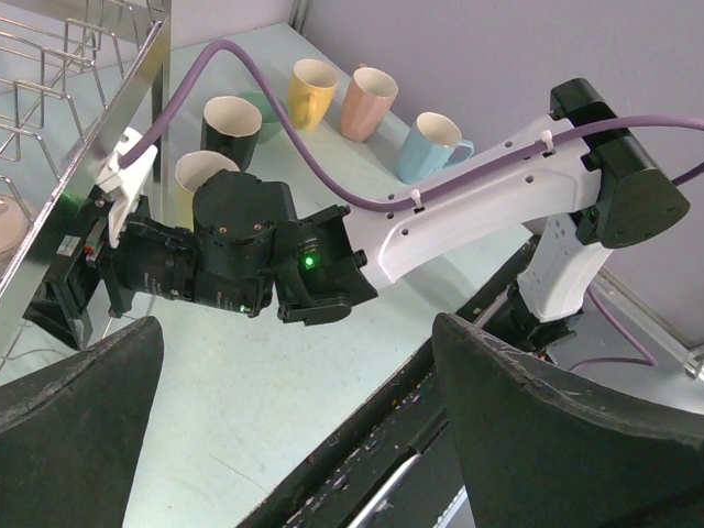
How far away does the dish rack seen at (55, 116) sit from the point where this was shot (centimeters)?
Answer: 72.9 cm.
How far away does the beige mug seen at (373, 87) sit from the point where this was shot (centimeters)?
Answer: 83.3 cm.
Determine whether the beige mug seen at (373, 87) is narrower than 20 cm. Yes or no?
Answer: Yes.
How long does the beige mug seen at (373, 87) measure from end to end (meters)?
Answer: 0.128 m.
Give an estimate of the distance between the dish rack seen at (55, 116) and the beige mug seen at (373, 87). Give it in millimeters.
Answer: 527 mm.
